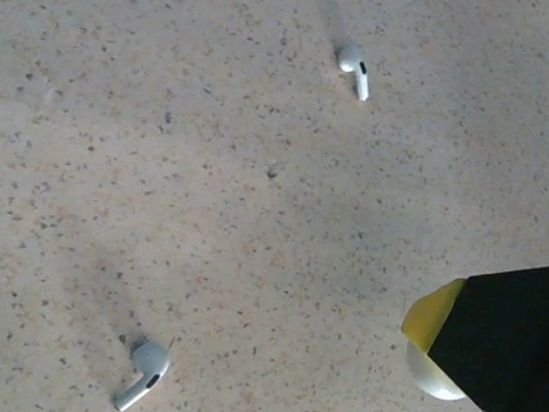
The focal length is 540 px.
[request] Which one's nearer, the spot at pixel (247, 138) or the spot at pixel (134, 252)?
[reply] The spot at pixel (134, 252).
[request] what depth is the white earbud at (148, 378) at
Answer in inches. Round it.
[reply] 9 inches.
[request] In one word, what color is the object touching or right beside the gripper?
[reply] White
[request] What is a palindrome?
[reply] A palindrome is a word or phrase that reads the same forwards and backwards.
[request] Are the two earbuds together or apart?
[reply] The two earbuds are lying apart from each other.
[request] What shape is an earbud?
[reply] Rounded head with a short stem
